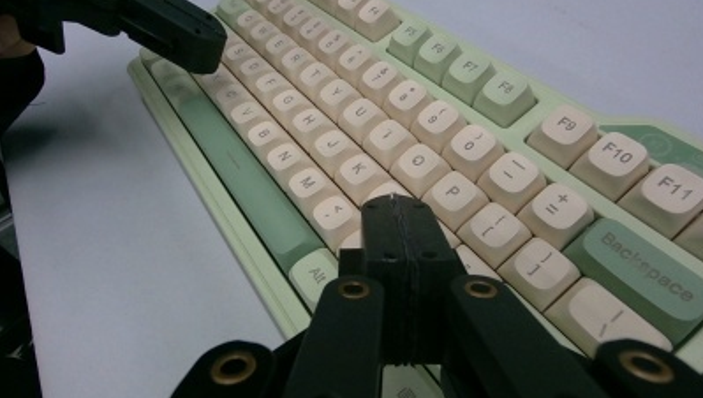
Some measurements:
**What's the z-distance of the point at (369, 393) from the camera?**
Roughly 4.7 centimetres.

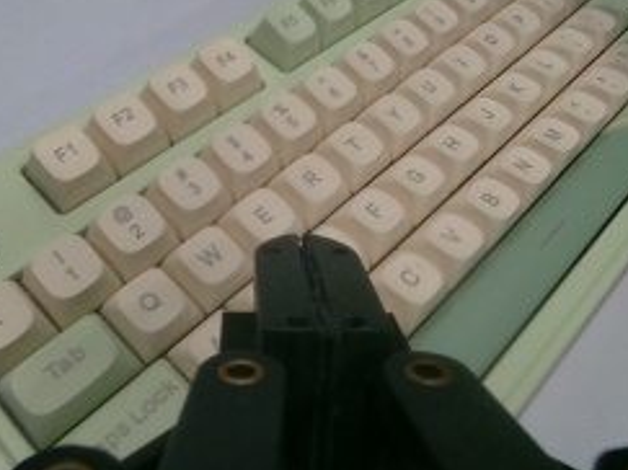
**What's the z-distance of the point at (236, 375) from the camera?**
Roughly 7.2 centimetres.

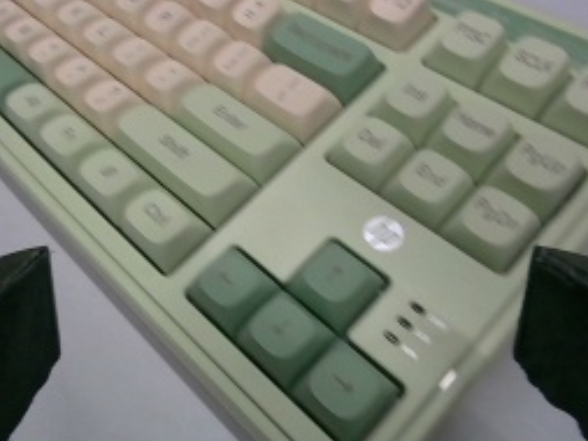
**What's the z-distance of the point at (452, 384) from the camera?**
Roughly 11.8 centimetres.

